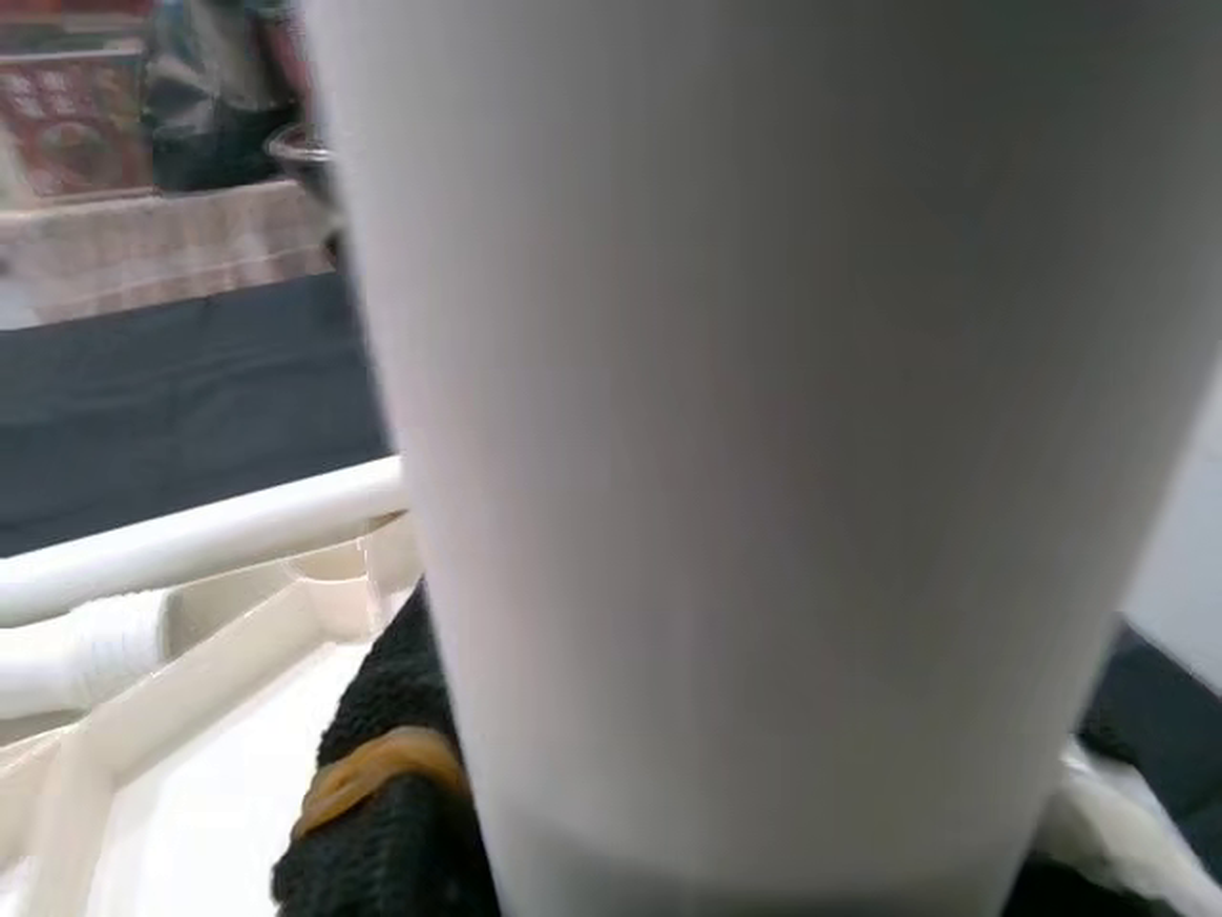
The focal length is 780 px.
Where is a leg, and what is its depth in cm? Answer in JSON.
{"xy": [764, 440], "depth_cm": 4.7}
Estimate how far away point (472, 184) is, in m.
0.044
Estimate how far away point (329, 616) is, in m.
0.341
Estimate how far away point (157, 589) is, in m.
0.340
